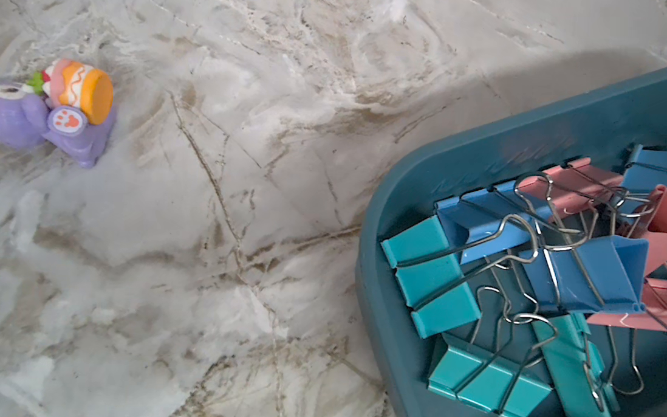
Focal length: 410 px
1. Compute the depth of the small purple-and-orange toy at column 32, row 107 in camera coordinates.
7.0 in.
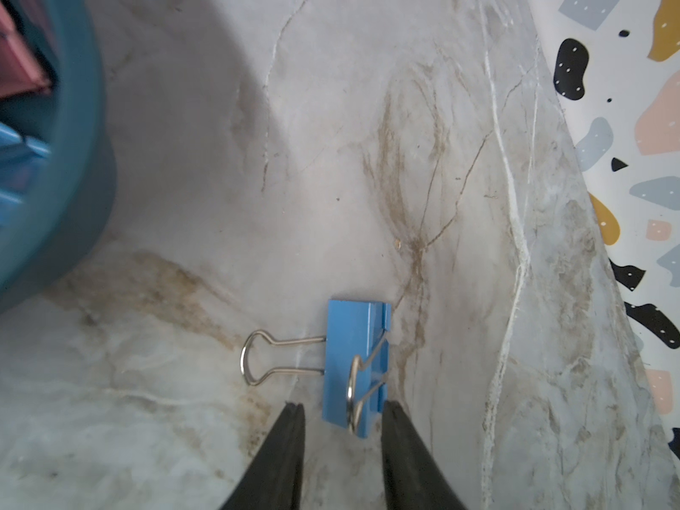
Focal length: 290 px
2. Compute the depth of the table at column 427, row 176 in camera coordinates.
6.8 in.
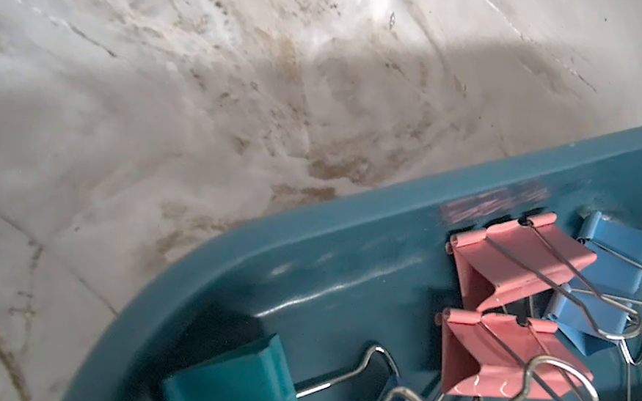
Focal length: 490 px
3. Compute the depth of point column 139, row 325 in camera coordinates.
3.2 in.
